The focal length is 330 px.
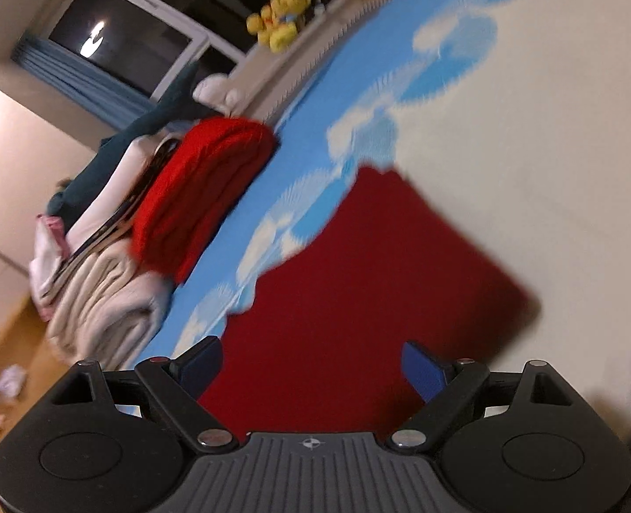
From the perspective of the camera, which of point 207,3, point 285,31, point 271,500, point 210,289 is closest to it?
point 271,500

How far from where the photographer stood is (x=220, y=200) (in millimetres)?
1003

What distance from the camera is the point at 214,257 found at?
0.919m

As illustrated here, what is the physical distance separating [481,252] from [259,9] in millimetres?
2394

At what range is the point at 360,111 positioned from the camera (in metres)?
0.636

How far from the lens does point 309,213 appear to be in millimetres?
579

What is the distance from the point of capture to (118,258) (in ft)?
3.319

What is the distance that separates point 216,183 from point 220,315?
1.559 ft

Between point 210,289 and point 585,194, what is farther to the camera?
point 210,289

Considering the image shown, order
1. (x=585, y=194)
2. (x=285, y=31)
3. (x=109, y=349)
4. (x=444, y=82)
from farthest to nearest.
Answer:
(x=285, y=31), (x=109, y=349), (x=444, y=82), (x=585, y=194)

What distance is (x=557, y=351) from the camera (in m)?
0.167

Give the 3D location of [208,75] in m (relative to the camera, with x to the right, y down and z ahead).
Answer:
(-0.763, -1.298, 2.024)

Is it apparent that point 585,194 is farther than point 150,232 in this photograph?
No

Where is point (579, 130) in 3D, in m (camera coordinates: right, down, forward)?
(0.245, -0.119, 0.216)

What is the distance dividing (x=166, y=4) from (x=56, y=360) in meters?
2.336

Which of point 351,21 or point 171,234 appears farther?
point 351,21

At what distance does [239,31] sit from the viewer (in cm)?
192.3

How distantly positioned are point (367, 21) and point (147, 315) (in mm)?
1409

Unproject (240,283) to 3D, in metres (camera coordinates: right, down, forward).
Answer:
(-0.152, 0.055, 0.659)

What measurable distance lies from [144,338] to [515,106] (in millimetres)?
1240

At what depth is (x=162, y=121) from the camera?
102.9cm

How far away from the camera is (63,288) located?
1010mm

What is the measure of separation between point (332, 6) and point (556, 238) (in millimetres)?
1579
